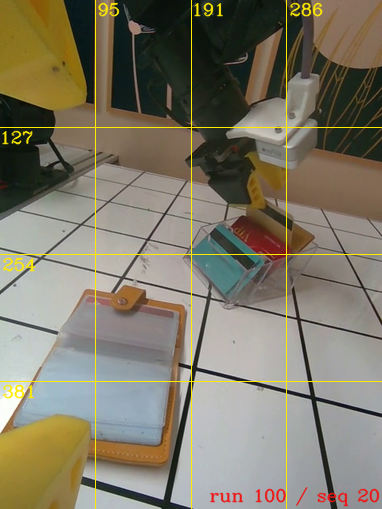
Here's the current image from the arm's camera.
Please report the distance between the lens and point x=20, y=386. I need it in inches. 8.8 in
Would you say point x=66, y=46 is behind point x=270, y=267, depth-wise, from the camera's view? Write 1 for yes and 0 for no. 0
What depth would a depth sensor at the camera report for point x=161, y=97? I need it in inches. 27.8 in
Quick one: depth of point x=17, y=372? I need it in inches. 9.2 in
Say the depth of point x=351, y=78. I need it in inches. 24.8 in
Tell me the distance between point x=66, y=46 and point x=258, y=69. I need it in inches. 27.0 in
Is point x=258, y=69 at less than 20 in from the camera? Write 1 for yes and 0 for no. 0
